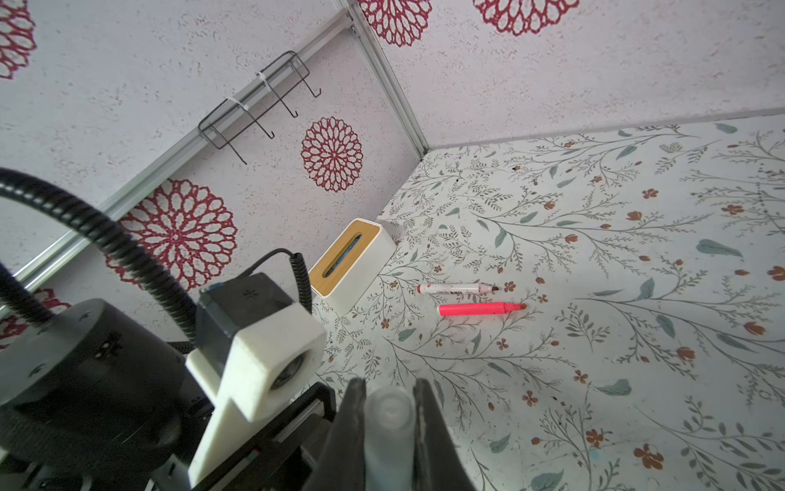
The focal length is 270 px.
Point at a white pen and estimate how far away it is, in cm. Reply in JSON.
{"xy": [462, 289], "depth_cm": 41.2}
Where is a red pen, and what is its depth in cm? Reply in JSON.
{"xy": [494, 307], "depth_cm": 36.6}
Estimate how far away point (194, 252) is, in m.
0.546
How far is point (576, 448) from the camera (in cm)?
25.0
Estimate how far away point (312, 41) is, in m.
0.598
